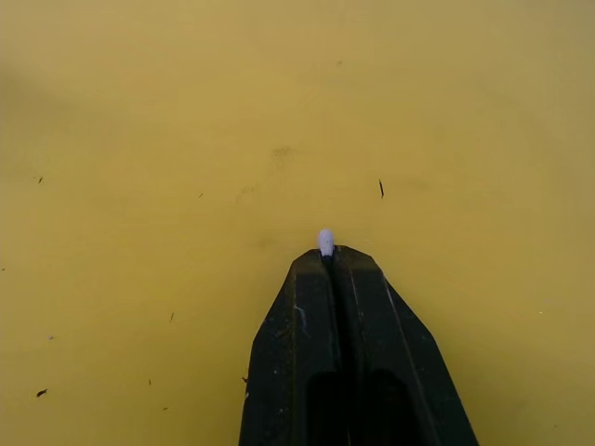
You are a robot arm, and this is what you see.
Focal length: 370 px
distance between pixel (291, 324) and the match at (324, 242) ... 0.038 metres
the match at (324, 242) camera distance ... 0.102 metres
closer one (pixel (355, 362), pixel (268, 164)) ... Pixel (355, 362)
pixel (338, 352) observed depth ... 0.062 metres
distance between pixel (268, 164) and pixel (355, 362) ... 0.079 metres
